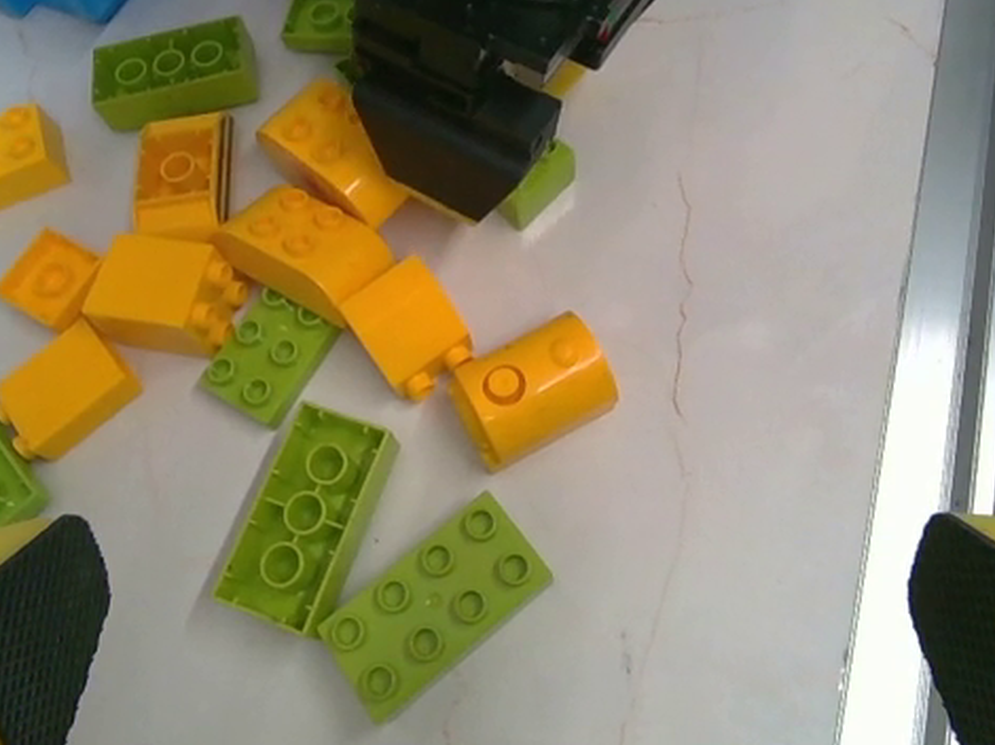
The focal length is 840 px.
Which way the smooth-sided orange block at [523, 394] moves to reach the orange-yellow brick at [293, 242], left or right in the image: left.
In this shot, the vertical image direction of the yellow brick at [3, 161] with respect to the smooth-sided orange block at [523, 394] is up.
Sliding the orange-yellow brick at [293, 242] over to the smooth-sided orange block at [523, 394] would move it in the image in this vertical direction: down.
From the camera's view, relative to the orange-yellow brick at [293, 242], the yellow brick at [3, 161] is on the left.
